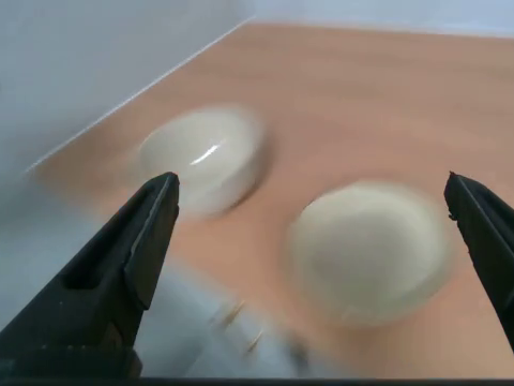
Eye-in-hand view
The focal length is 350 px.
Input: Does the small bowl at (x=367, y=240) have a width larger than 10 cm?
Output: yes
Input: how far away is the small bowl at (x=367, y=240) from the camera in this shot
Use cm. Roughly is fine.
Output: roughly 35 cm
